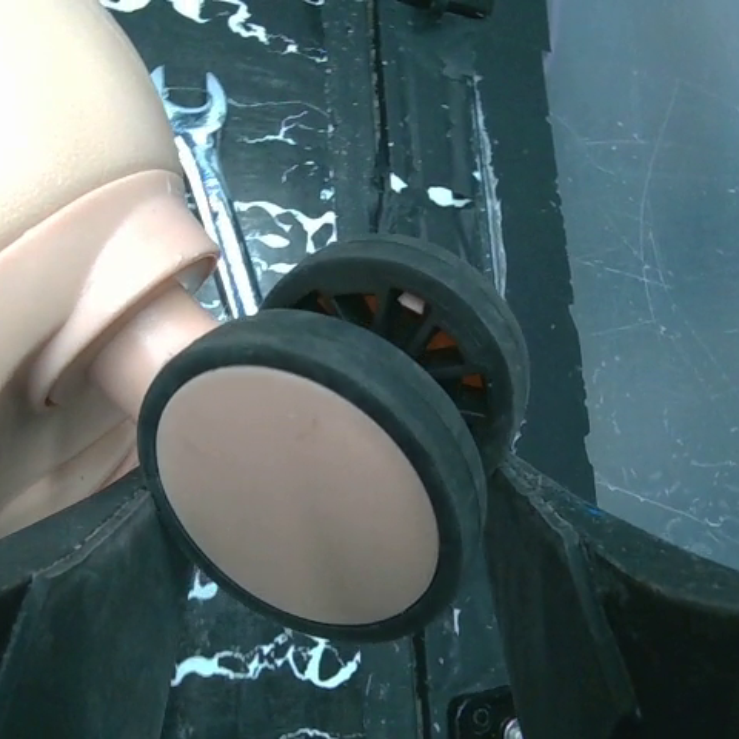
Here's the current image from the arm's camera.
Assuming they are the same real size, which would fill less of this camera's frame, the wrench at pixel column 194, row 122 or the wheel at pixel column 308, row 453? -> the wrench
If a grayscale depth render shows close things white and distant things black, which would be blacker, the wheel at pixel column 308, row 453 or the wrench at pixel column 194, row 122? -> the wrench
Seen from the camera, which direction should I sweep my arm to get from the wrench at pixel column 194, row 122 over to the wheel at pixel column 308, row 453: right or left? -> right
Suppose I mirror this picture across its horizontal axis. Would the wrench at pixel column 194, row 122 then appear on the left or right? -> left
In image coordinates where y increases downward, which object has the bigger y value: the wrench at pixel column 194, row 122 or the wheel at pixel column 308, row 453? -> the wheel
